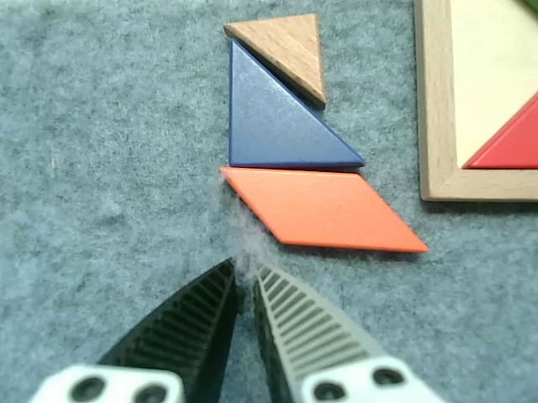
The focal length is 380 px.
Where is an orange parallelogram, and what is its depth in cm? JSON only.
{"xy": [314, 209], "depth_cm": 12.5}
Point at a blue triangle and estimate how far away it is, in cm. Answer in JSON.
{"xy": [275, 132], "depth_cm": 13.0}
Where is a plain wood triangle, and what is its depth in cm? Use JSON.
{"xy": [284, 42], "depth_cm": 13.3}
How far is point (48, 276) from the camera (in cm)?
13.7
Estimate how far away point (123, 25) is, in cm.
14.7
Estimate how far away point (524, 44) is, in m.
0.13
